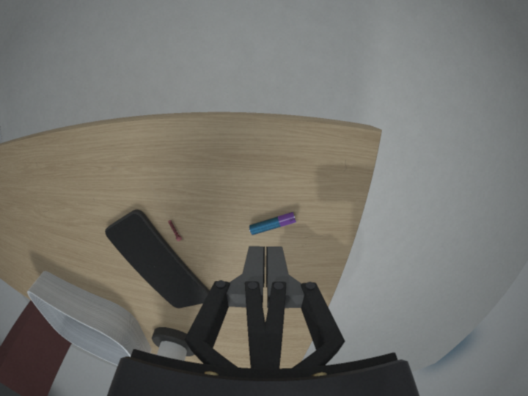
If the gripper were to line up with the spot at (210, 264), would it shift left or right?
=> To line up with the spot at (210, 264), the gripper must shift left.
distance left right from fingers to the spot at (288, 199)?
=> I need to move sideways to line up with the spot at (288, 199), and the move is 2 cm to the right.
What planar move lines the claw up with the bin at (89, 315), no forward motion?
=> The lateral and vertical move bringing the gripper in line with the bin is 30 cm to the left and 20 cm down.
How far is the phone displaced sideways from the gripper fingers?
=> With respect to the gripper tips, the lateral displacement of the phone is 13 cm to the left.
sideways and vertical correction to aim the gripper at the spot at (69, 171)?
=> The in-plane displacement between the gripper axis and the spot at (69, 171) amounts to 23 cm to the left and 3 cm up.
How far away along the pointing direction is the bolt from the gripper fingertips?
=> Ignoring sideways offset, the bolt is ahead of the fingertips along the gripper's pointing direction by 7 cm.
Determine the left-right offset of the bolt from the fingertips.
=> Centering the tool tip on the bolt calls for a sideways translation of 9 cm to the left.
